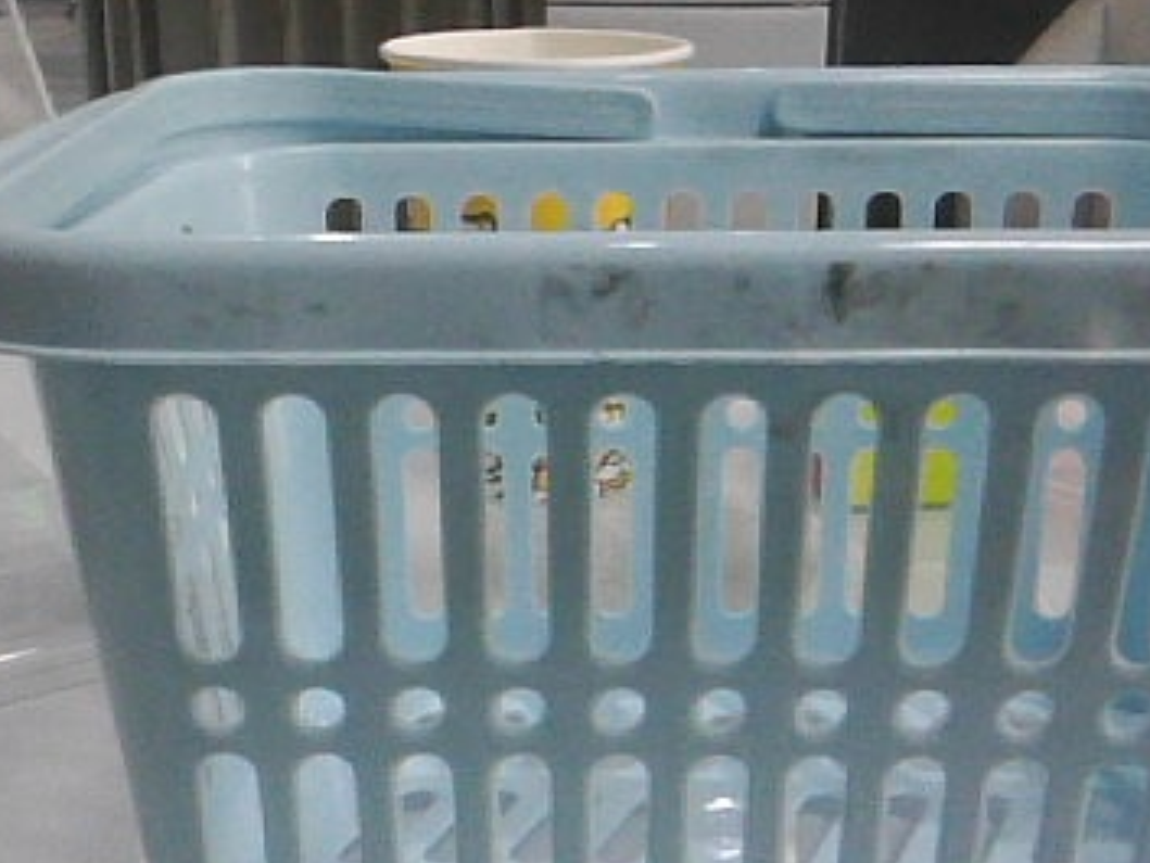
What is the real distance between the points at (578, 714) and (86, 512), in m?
0.098
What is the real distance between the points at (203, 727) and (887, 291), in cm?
15.2
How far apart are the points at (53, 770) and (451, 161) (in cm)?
20.8
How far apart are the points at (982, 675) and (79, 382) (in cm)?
17.1
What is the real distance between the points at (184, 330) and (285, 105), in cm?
22.2
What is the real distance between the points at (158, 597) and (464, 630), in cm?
5.7
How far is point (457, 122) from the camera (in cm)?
45.2
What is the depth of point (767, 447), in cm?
27.7
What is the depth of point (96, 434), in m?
0.283
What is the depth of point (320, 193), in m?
0.452
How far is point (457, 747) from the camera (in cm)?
30.7
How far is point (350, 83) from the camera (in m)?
0.448
